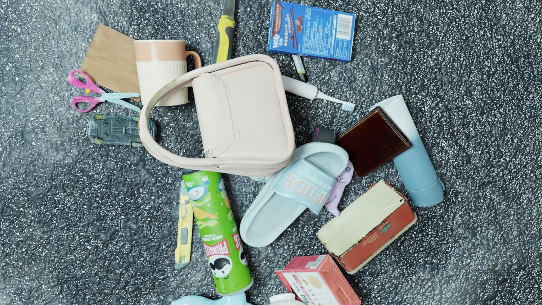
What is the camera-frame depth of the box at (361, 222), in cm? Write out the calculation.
Edges: (332, 255), (403, 195)
Actual size parallel to the image plane ≈ 17.3 cm
Apparent size = √((403 − 332)² + (255 − 195)²) = 93 px
Focal length ≈ 390 px
Depth = focal length × actual size ÷ apparent size = 390 × 17.3 ÷ 93 = 72.5 cm
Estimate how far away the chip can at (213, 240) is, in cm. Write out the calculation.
Edges: (200, 170), (237, 293)
Actual size parallel to the image plane ≈ 23.3 cm
Apparent size = √((237 − 200)² + (293 − 170)²) = 128 px
Depth = focal length × actual size ÷ apparent size = 390 × 23.3 ÷ 128 = 71.0 cm
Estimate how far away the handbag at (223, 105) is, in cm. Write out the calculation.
Edges: (138, 119), (291, 119)
Actual size parallel to the image plane ≈ 24.2 cm
Apparent size = 291 − 138 = 153 px
Depth = focal length × actual size ÷ apparent size = 390 × 24.2 ÷ 153 = 61.7 cm
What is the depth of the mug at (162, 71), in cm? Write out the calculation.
Edges: (136, 66), (201, 66)
Actual size parallel to the image plane ≈ 11.1 cm
Apparent size = 201 − 136 = 65 px
Depth = focal length × actual size ÷ apparent size = 390 × 11.1 ÷ 65 = 66.6 cm
